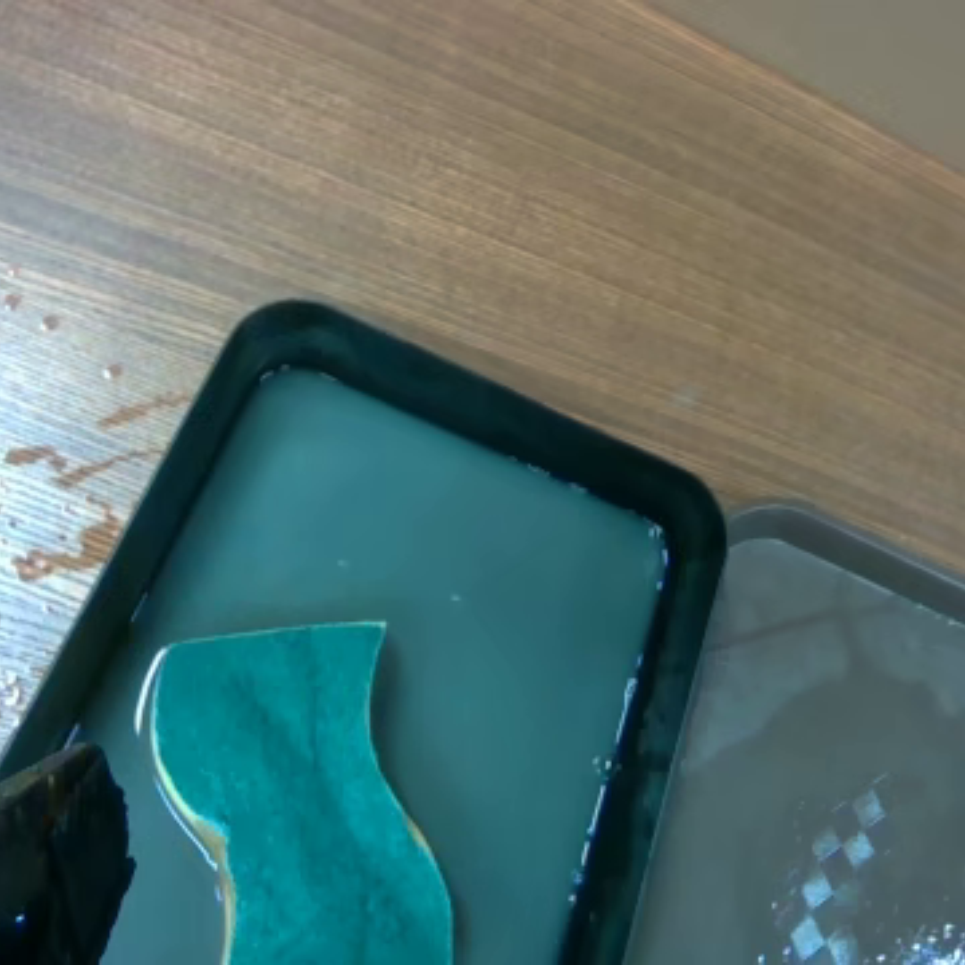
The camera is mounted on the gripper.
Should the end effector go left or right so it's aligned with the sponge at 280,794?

Left

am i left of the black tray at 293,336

No

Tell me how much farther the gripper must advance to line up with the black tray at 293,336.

About 22.6 centimeters

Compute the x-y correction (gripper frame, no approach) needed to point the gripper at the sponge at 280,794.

8.0 centimeters to the left / 11.9 centimeters down

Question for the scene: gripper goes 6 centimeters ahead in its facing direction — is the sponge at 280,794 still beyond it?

Yes

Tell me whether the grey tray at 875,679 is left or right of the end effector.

Right

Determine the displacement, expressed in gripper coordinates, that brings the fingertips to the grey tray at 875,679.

13.3 centimeters to the right / 16.1 centimeters down / 22.1 centimeters forward

